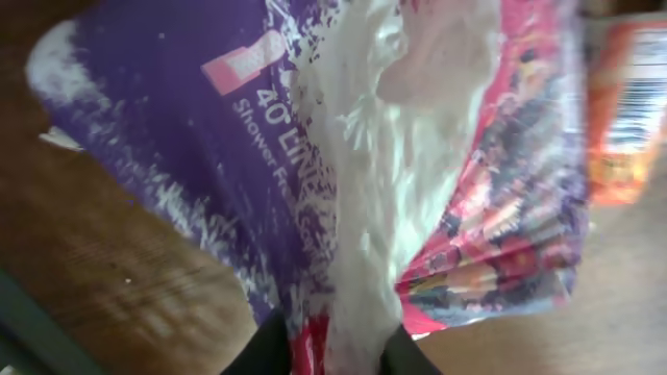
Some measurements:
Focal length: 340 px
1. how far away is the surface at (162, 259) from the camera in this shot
~236mm
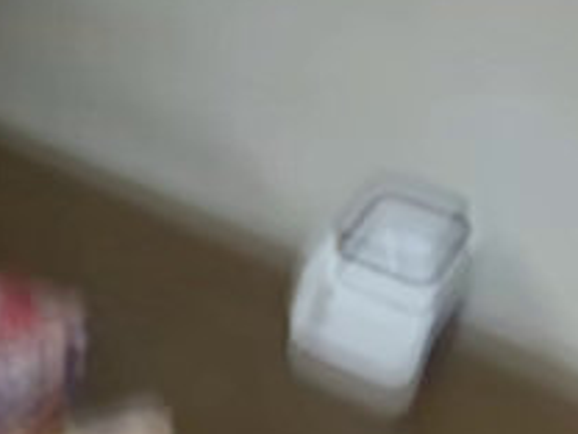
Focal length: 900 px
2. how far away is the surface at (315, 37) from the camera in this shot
~714mm
